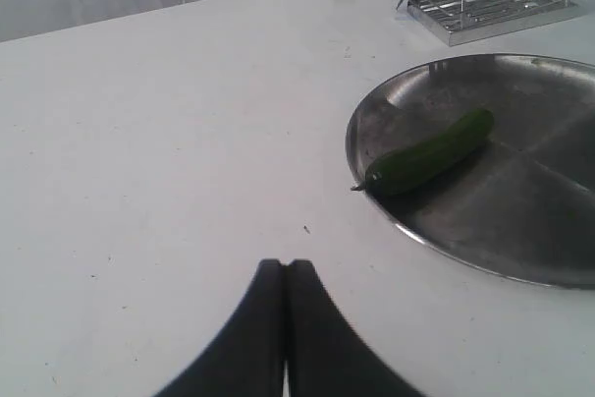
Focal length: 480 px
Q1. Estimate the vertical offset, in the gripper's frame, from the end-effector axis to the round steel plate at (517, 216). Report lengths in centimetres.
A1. 6.6 centimetres down

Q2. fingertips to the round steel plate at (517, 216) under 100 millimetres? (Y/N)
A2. N

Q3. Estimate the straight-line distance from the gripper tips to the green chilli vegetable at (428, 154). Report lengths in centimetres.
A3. 23.6 centimetres

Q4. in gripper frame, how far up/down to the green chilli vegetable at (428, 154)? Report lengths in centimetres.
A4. 3.7 centimetres down

